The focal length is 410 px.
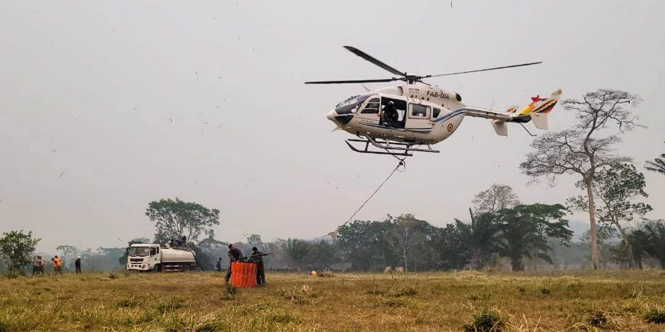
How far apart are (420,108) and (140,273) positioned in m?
22.6

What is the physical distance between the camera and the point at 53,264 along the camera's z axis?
26.0 metres

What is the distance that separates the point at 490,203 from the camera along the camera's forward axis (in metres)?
66.8

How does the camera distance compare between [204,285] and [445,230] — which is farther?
[445,230]

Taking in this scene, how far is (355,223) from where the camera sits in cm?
7662

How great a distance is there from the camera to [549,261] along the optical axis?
51812 mm

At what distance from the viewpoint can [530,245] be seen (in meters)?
56.6

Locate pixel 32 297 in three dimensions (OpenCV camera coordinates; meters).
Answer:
(-7.54, 3.31, 10.30)

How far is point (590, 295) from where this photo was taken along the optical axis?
11359 mm

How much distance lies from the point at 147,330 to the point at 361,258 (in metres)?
65.3

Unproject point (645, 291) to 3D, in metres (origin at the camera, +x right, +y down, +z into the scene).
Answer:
(9.25, 3.72, 12.10)

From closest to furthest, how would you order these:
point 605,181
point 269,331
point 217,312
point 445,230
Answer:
point 269,331 < point 217,312 < point 605,181 < point 445,230

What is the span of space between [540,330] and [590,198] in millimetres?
38617

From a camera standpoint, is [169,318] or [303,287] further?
[303,287]

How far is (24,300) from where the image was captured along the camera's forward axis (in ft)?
31.4

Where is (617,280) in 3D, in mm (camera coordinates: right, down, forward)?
(12494, 5036, 17922)

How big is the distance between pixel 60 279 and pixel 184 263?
17.5 m

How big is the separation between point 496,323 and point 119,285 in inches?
526

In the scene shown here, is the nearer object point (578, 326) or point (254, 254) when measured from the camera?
point (578, 326)

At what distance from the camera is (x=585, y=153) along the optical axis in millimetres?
39188

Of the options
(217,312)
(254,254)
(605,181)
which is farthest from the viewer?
(605,181)

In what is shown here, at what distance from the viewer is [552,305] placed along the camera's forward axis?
9641mm

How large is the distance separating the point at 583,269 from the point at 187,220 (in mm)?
63278
